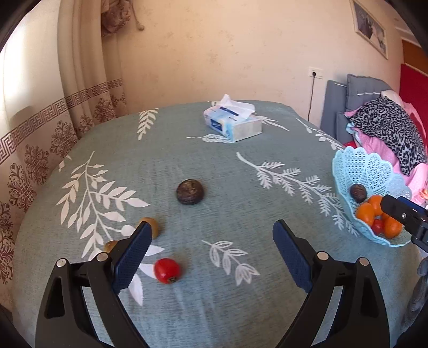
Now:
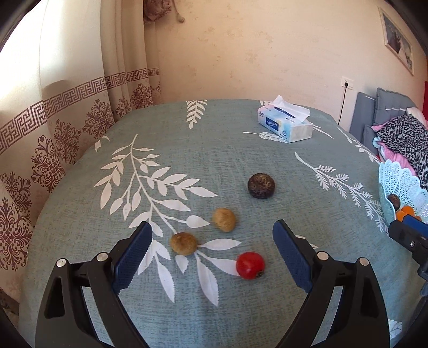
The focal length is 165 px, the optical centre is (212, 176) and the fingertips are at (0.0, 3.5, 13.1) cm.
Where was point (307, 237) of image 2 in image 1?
[236, 243]
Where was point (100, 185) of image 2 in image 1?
[61, 203]
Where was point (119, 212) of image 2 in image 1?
[74, 226]
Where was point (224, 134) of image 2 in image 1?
[167, 142]
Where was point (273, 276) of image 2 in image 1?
[193, 282]
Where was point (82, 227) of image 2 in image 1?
[48, 241]
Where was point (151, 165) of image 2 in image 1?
[99, 181]
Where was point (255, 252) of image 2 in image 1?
[171, 258]
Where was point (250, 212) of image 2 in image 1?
[177, 219]
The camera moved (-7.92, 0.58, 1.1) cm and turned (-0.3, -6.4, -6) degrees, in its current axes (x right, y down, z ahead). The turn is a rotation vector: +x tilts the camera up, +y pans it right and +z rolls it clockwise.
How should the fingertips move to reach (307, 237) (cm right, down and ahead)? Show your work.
Same point in image 1: (236, 243)
Lens distortion: too large to triangulate
Estimated depth ≈ 17.1 cm
Right of the camera ≈ 11.9 cm
Down from the camera ≈ 7.6 cm
From the fingertips = (right, down, depth) - fingertips = (11.9, 7.6, 17.1) - (0.0, 3.5, 13.1) = (11.9, 4.1, 4.0) cm
Would the fingertips close on that exact spot? no
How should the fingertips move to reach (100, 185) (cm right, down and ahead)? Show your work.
Same point in image 1: (61, 203)
Lens distortion: too large to triangulate
Estimated depth ≈ 23.6 cm
Right of the camera ≈ -19.1 cm
Down from the camera ≈ 1.4 cm
From the fingertips = (right, down, depth) - fingertips = (-19.1, 1.4, 23.6) - (0.0, 3.5, 13.1) = (-19.1, -2.1, 10.5) cm
Would the fingertips close on that exact spot? no
